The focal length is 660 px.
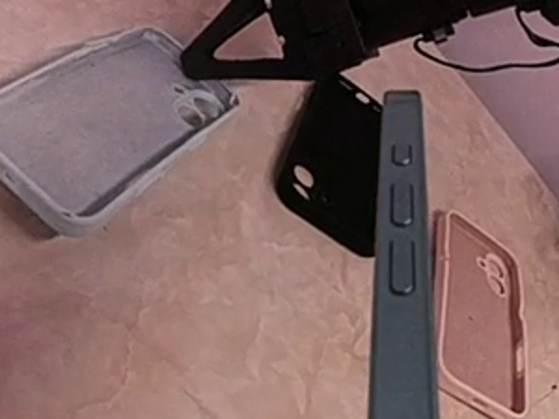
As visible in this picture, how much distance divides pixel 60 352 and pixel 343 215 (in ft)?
0.656

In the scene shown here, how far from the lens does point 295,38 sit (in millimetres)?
318

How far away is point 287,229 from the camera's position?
0.357m

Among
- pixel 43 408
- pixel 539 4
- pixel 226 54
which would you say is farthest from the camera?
pixel 226 54

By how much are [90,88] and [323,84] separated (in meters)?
0.184

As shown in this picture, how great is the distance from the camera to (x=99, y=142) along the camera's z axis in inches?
12.21

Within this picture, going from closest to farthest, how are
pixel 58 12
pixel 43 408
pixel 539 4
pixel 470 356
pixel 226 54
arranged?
1. pixel 43 408
2. pixel 539 4
3. pixel 58 12
4. pixel 470 356
5. pixel 226 54

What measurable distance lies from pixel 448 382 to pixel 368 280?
0.242 feet

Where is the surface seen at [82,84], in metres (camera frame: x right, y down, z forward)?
(-0.102, -0.064, 0.326)

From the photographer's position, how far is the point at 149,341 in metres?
0.265

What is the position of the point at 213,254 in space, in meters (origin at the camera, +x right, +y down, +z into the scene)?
(-0.032, 0.021, 0.315)

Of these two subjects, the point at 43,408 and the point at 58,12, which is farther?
the point at 58,12

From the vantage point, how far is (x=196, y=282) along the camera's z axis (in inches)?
11.76

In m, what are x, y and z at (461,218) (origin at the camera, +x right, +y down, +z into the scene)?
(0.130, 0.006, 0.461)

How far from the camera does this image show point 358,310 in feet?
1.149

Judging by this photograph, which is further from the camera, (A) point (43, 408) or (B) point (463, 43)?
(B) point (463, 43)

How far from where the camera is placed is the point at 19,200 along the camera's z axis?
26.8cm

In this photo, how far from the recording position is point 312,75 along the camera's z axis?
0.329 metres

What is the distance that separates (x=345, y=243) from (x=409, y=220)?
10.53 inches

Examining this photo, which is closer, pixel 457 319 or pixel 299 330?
pixel 299 330

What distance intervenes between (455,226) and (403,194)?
36.0 centimetres

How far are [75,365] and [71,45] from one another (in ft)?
0.601

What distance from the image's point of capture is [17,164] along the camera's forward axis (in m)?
0.271
